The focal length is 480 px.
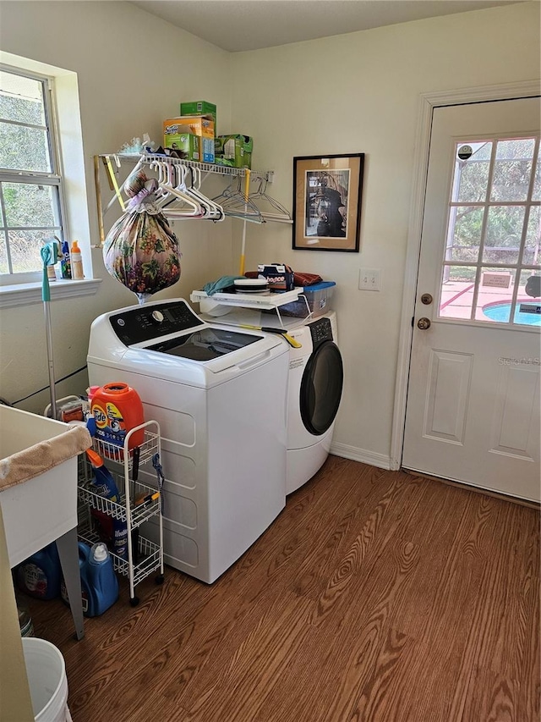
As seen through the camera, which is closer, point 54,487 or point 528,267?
point 54,487

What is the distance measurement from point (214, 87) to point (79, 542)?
2.44 metres

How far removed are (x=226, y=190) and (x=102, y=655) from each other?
2408mm

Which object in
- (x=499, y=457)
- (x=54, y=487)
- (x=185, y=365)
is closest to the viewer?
(x=54, y=487)

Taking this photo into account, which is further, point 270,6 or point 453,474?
point 453,474

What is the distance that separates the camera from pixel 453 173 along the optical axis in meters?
2.36

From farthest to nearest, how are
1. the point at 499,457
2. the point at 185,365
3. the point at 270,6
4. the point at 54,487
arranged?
the point at 499,457 > the point at 270,6 > the point at 185,365 > the point at 54,487

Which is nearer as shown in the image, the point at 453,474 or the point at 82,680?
the point at 82,680

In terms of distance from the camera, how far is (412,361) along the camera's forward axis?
8.73 ft

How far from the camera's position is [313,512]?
7.99ft

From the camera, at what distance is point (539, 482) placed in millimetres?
2482

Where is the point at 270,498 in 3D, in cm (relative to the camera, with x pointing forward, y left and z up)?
(228, 0, -65)

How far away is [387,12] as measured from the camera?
2176mm

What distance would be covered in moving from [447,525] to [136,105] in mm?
2504

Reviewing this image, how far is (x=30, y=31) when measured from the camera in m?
1.78

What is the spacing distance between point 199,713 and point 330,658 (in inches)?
18.3

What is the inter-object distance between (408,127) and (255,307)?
1200 mm

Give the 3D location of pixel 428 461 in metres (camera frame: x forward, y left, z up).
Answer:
(2.75, -0.91, -0.58)

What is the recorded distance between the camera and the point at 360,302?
2.72 meters

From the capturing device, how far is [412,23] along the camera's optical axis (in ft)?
7.47

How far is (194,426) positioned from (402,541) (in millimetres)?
1169

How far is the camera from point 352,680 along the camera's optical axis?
156 centimetres

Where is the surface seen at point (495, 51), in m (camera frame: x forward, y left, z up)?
(2.14, -1.01, 1.38)
